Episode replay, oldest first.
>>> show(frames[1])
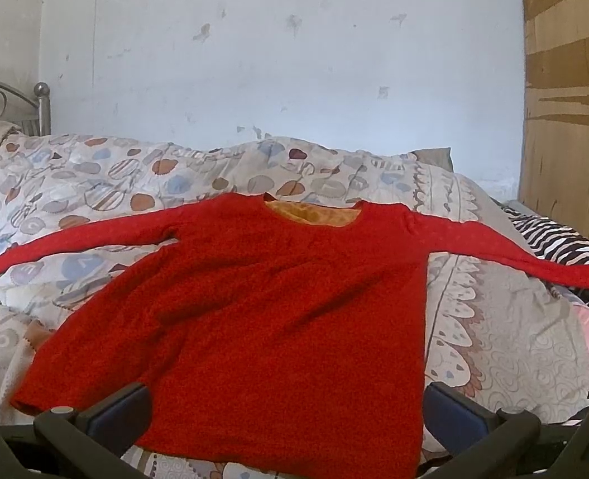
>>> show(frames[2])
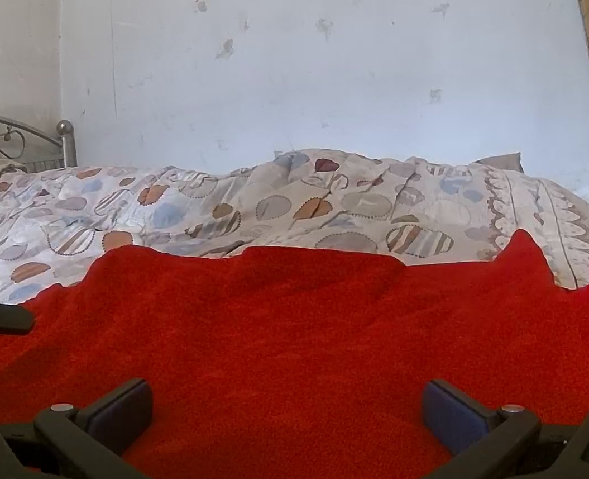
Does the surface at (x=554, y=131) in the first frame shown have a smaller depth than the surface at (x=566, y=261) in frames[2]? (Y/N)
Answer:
N
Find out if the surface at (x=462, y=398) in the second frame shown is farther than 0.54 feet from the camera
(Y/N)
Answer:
N
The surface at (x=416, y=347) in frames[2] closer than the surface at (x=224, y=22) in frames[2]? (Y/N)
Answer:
Y
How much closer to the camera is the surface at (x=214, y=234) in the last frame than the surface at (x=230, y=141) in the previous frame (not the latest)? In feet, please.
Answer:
3.9 feet
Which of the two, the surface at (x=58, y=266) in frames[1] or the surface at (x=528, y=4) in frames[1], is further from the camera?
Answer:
the surface at (x=528, y=4) in frames[1]
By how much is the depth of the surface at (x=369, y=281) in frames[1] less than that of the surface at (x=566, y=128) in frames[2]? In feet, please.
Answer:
2.6 feet
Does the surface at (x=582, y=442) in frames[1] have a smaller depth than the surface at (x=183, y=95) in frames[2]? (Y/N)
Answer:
Y
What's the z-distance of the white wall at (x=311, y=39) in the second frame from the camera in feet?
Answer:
about 4.7 feet
